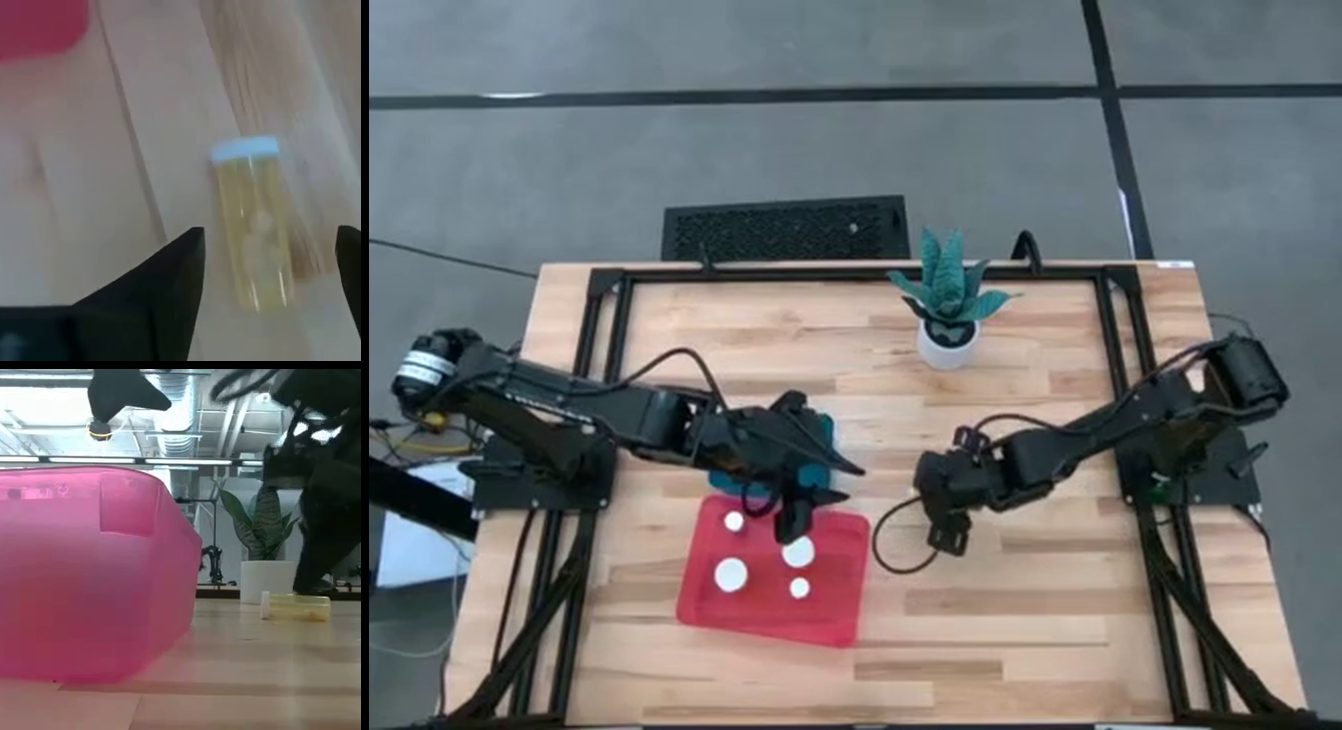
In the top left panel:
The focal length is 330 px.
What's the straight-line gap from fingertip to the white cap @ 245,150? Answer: 1.8 inches.
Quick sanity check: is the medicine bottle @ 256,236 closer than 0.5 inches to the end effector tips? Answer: Nope.
